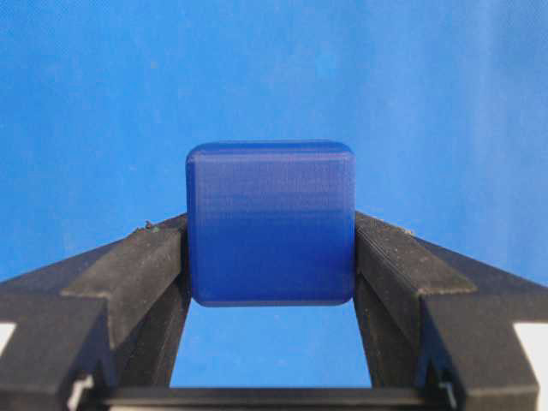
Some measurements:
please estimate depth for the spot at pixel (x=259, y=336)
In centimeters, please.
34.2
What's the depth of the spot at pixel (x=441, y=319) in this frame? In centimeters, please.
8.8
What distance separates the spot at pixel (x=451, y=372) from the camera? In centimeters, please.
8.1
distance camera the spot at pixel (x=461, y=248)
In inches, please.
12.7
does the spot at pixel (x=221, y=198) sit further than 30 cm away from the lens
No.
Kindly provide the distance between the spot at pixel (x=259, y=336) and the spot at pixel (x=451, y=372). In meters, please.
0.269
